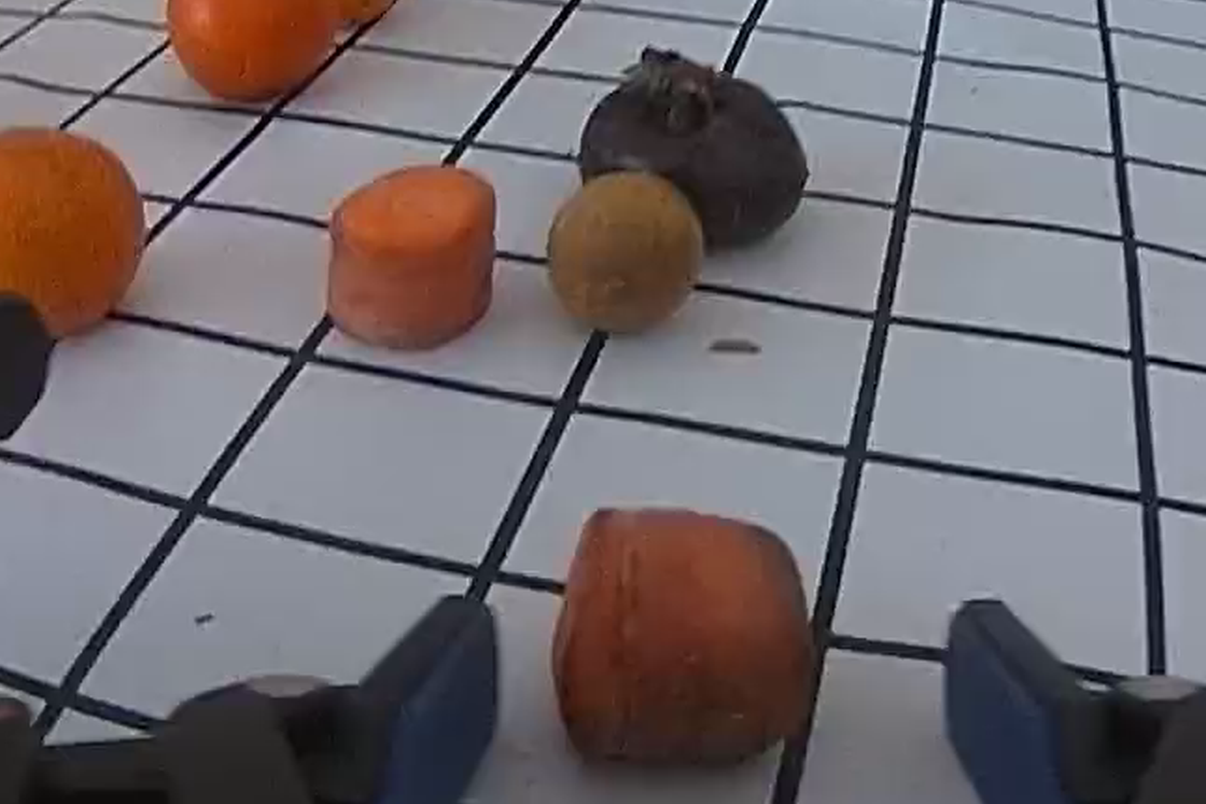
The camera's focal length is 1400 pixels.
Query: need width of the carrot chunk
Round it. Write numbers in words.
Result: one inch
